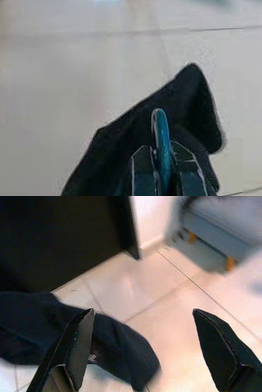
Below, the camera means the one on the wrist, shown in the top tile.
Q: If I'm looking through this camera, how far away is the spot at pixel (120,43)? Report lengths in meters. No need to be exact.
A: 1.02
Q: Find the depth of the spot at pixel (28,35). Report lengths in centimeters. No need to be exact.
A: 95
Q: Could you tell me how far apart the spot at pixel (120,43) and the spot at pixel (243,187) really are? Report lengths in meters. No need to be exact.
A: 0.53
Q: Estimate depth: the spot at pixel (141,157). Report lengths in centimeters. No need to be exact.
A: 9
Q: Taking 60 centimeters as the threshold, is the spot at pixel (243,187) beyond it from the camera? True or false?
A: True
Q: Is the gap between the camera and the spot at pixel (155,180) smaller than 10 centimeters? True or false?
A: True
